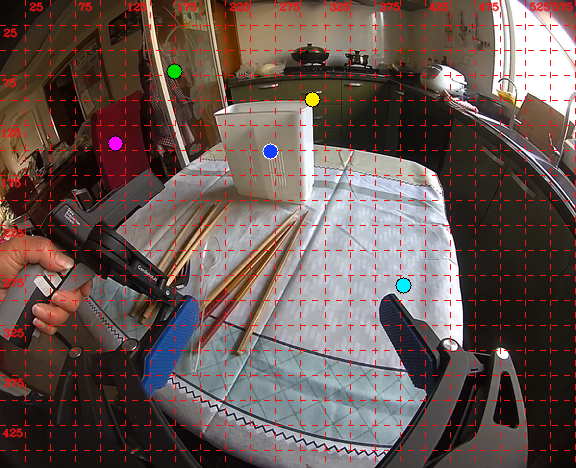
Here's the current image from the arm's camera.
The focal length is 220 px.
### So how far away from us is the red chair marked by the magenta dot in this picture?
77.3 centimeters

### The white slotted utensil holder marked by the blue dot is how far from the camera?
30.0 centimeters

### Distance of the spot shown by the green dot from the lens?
75.5 centimeters

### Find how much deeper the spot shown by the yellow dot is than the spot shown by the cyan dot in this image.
124.4 centimeters

